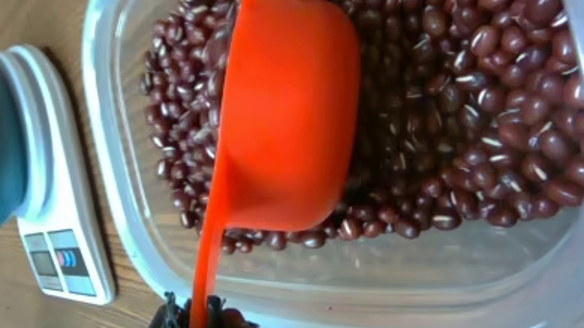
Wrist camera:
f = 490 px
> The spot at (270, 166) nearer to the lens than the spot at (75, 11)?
yes
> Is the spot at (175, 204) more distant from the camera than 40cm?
no
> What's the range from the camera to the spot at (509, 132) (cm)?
approximately 12.9cm
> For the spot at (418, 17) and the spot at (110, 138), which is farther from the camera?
the spot at (110, 138)
